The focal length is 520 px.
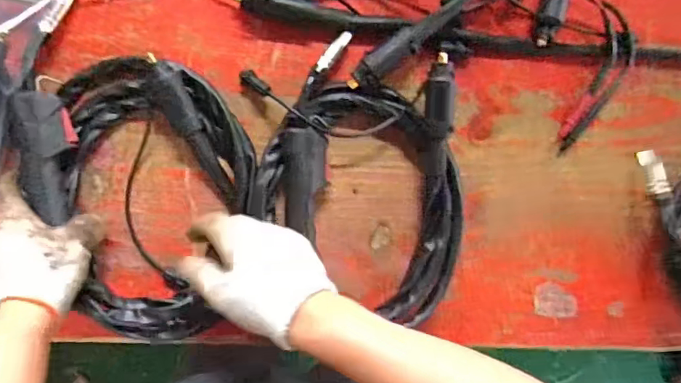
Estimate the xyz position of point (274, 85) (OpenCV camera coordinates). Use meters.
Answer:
(-0.075, -0.122, 0.599)

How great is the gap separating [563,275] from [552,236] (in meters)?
0.05

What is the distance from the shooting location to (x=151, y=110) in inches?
22.21

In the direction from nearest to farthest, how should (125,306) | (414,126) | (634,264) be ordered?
(125,306), (414,126), (634,264)

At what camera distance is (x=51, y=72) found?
54.6 cm

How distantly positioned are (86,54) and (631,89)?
632mm

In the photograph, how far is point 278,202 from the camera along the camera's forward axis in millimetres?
583

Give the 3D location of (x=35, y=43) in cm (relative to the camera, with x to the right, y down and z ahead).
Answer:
(-30.8, -14.9, 52.9)

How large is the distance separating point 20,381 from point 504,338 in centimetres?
51.2

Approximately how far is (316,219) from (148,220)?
18.8 cm

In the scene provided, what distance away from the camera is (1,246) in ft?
1.53

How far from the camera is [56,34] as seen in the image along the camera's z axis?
551 mm

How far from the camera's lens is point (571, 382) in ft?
4.52

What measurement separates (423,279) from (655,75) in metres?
0.39

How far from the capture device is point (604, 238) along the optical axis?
65.4 centimetres

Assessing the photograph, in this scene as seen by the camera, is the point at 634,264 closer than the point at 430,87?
No

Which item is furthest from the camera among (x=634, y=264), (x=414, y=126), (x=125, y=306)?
(x=634, y=264)

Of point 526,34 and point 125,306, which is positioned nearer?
point 125,306

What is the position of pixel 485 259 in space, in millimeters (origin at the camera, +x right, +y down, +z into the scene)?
(176, 82, 635)

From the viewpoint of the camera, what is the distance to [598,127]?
64.4 cm

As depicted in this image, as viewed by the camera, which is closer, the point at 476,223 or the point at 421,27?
the point at 421,27

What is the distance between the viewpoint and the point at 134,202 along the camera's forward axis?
0.58 meters

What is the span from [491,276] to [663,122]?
0.29 m
